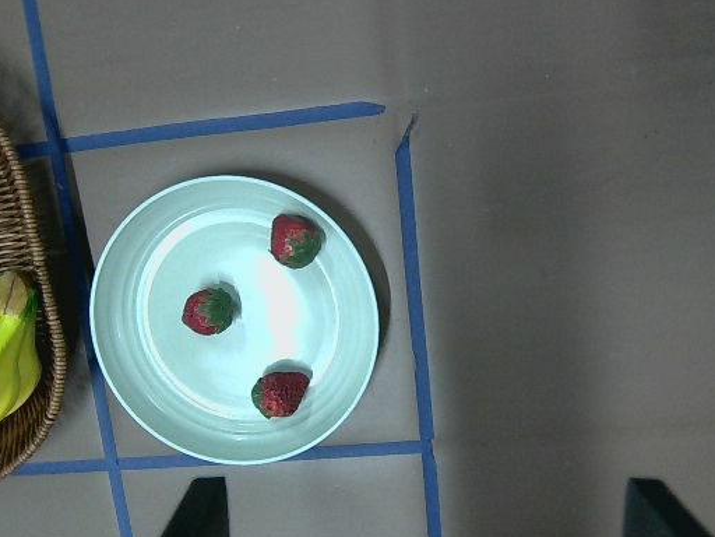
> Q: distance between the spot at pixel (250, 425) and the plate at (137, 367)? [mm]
~91 millimeters
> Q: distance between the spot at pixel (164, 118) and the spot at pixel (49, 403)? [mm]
~209 millimeters
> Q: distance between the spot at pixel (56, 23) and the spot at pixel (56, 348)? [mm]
~217 millimeters
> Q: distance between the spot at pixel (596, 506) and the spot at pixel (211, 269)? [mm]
~323 millimeters
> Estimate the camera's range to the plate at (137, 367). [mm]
~465 millimeters
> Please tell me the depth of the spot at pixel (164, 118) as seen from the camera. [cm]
~44.6 centimeters
